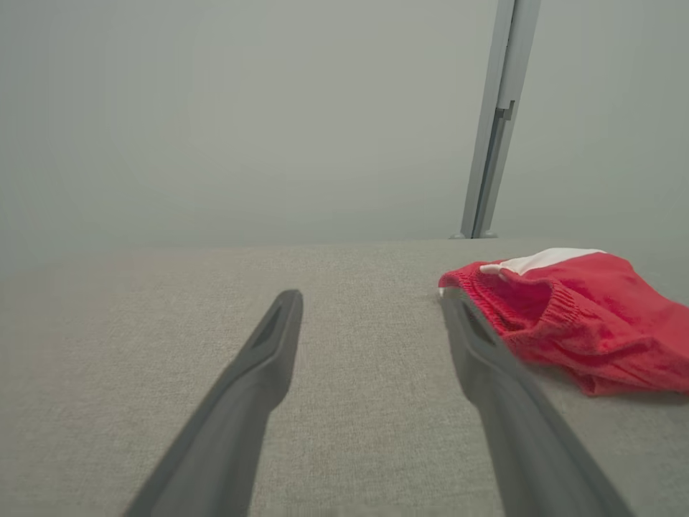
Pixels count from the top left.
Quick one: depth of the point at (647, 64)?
I'd say 55.9 centimetres.
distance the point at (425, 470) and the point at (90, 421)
About 18.9 centimetres, straight-line.
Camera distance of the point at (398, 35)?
Estimated at 52.6 centimetres.
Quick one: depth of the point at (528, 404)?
That's 6.2 centimetres.
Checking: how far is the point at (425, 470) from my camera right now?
It's roughly 17.5 centimetres from the lens.
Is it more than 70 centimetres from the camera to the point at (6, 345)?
no
